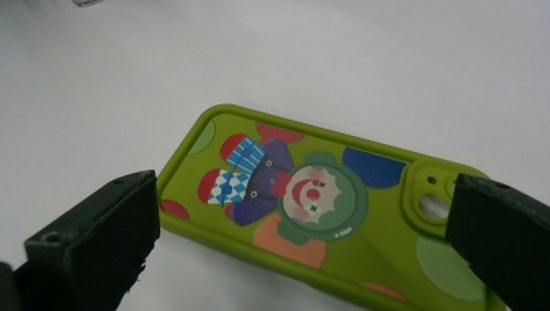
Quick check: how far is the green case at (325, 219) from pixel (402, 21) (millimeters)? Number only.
181
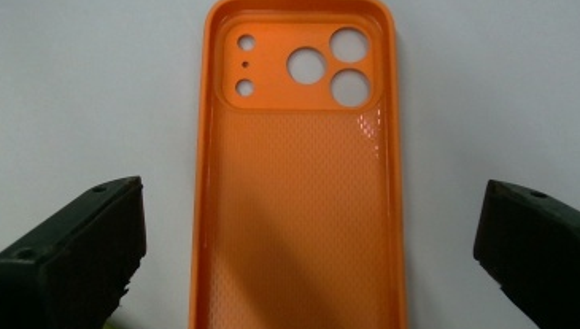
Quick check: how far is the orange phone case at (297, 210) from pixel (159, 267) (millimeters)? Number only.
59
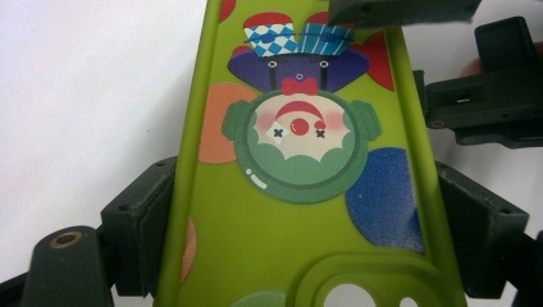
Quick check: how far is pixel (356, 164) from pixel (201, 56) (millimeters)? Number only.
59
